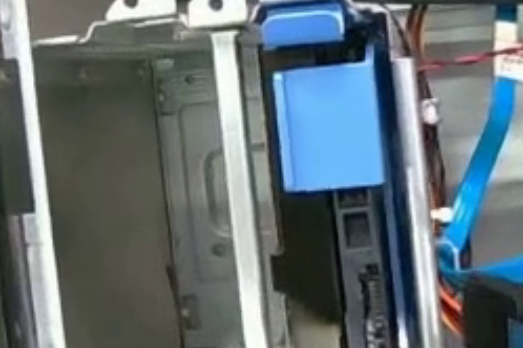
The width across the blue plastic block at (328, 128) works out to 2 centimetres.
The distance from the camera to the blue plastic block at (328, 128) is 18 centimetres.
